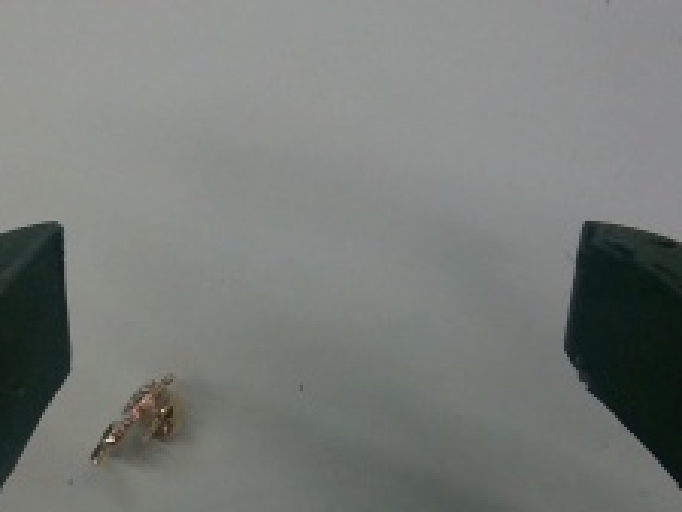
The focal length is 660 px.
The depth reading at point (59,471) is 13 cm.
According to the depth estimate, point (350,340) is 14 cm from the camera.
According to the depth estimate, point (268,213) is 15 cm from the camera.
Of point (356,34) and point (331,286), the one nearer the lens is point (331,286).
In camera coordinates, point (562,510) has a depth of 13 cm.
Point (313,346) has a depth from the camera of 14 cm.
